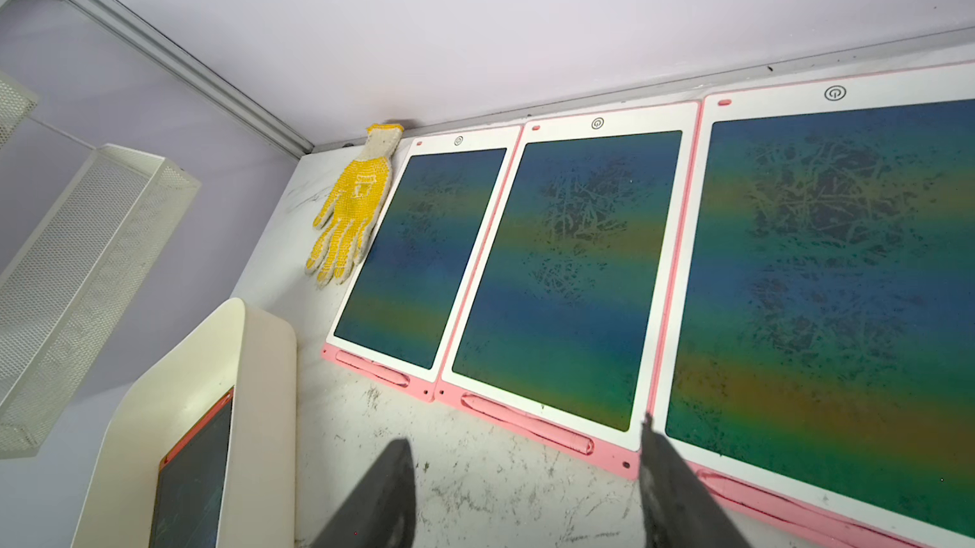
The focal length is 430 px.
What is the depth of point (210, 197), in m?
0.715
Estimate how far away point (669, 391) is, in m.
0.292
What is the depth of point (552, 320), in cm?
36.3
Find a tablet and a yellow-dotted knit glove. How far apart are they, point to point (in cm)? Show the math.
Tablet: at (389, 333), depth ≈ 45.6 cm
Yellow-dotted knit glove: at (347, 216), depth ≈ 60.1 cm
Gap in the image plane ≈ 15.5 cm
Depth gap = 60.1 - 45.6 = 14.5 cm
Total distance = √(gap in the image plane² + depth gap²) = √(15.5² + 14.5²) = 21.2 cm
